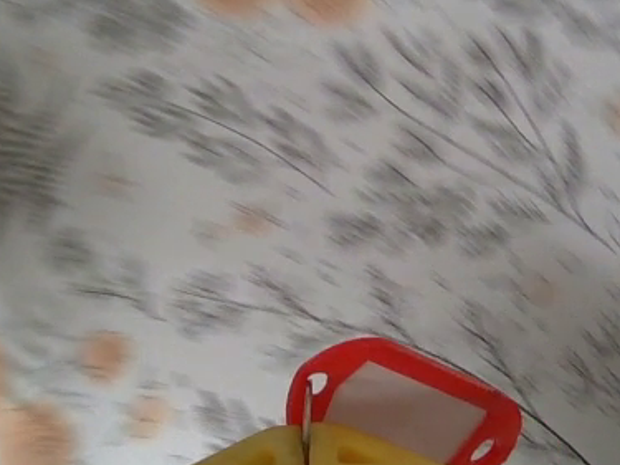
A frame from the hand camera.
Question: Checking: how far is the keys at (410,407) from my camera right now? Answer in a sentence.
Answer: The depth of the keys at (410,407) is 102 millimetres.

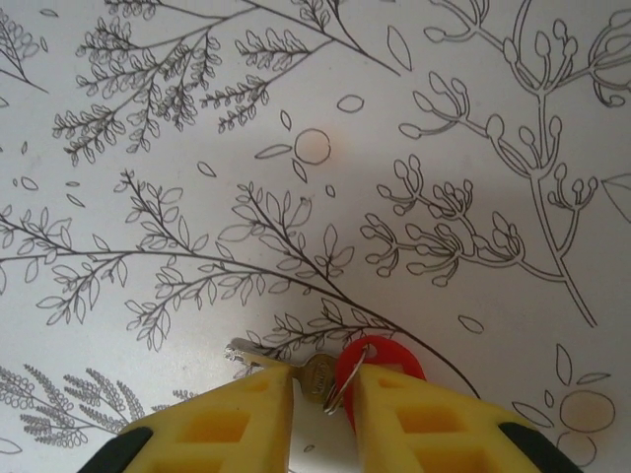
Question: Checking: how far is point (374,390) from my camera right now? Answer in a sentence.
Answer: The depth of point (374,390) is 76 millimetres.

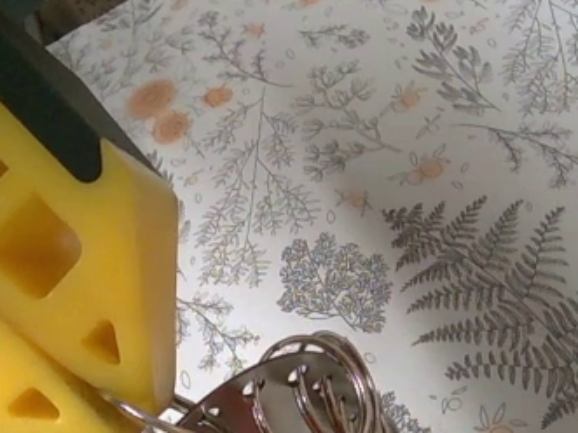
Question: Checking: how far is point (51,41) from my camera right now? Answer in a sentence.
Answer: The depth of point (51,41) is 661 millimetres.

